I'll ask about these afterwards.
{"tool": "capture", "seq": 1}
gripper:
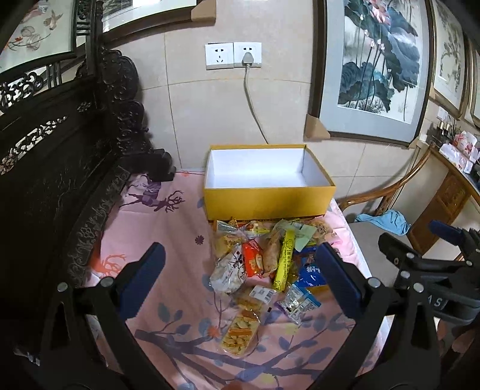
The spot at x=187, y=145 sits 63.5 centimetres from the camera.
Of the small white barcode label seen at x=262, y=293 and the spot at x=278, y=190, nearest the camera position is the small white barcode label seen at x=262, y=293.
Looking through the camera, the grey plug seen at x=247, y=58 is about 44.2 centimetres away.
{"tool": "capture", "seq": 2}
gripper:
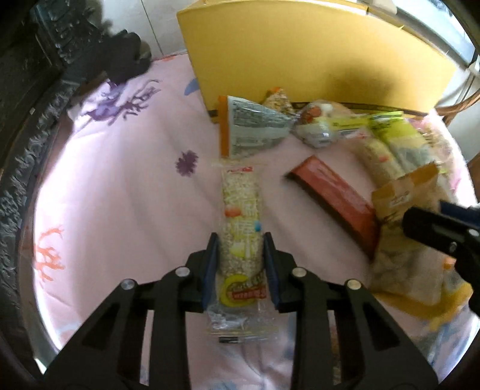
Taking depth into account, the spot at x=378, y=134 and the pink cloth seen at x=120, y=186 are 27.1 centimetres apart.
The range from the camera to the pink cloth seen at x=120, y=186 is 16.4 centimetres.
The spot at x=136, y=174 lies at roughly 16.8 centimetres from the camera.
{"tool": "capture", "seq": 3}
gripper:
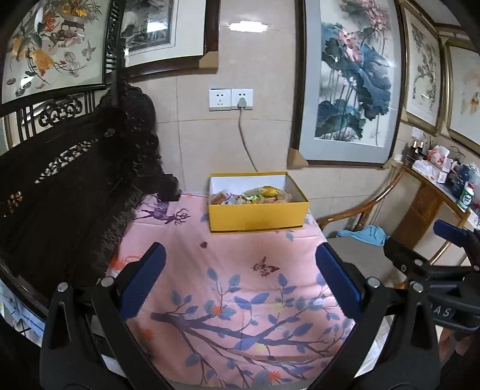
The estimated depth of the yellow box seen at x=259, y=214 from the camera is 56.7 centimetres.
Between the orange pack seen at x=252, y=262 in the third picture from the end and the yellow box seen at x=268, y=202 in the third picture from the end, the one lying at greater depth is the yellow box.
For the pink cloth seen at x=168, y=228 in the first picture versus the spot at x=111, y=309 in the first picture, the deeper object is the pink cloth seen at x=168, y=228 in the first picture.
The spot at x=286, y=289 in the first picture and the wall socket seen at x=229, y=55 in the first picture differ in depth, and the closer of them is the spot at x=286, y=289 in the first picture.
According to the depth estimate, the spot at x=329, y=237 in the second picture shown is 12.1 centimetres from the camera.
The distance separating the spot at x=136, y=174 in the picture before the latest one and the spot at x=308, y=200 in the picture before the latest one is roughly 16.4 centimetres.
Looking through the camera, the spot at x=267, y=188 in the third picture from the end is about 40.0 centimetres away.
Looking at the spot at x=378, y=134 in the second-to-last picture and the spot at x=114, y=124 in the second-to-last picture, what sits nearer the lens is the spot at x=378, y=134 in the second-to-last picture.
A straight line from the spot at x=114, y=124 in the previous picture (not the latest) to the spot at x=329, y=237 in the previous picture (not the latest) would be 29.9 centimetres long.
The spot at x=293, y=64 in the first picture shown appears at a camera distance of 46.8 centimetres.
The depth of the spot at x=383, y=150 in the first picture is 67.6 centimetres.
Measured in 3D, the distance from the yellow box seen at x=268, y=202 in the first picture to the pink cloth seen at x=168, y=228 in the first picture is 27.0 centimetres.
